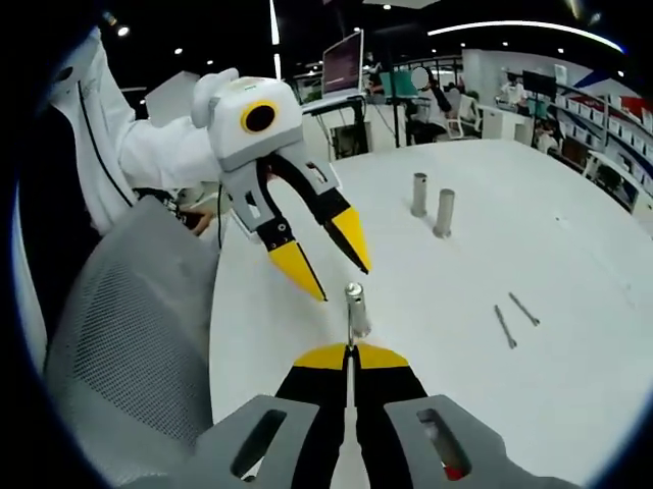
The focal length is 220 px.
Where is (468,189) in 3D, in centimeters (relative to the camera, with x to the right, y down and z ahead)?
(25.0, -11.5, 35.8)

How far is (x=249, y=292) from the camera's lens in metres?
0.248

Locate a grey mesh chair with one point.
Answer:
(134,357)

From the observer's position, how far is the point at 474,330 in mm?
165

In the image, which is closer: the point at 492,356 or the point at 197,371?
the point at 492,356

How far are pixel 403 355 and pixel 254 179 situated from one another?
0.192 meters

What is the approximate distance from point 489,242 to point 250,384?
0.329m

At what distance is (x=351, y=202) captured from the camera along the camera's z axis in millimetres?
376

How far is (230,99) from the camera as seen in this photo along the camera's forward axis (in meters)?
0.103

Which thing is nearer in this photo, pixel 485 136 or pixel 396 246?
pixel 396 246

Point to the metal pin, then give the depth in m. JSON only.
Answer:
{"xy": [355, 306], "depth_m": 0.157}

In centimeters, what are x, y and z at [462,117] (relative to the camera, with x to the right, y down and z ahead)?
(172.8, -185.8, 228.5)

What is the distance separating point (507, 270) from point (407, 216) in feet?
0.556

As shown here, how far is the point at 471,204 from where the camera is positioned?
0.320 m

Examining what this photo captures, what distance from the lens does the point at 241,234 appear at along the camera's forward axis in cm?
35.6

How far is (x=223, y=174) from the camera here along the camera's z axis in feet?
0.499

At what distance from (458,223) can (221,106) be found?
1.043 ft

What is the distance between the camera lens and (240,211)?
5.80 inches
